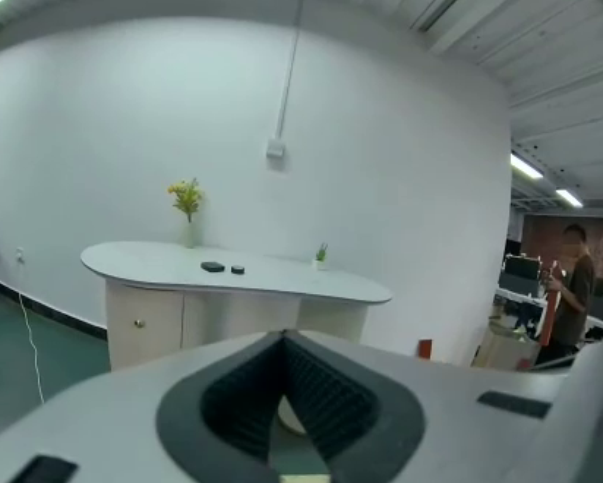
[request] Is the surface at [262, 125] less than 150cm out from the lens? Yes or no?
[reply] yes
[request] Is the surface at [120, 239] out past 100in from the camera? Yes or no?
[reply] no
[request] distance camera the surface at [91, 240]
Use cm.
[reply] ~97cm
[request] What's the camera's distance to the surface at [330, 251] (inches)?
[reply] ~49in
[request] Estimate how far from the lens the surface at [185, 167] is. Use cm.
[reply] ~103cm
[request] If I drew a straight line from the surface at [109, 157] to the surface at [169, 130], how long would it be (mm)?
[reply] ~394mm
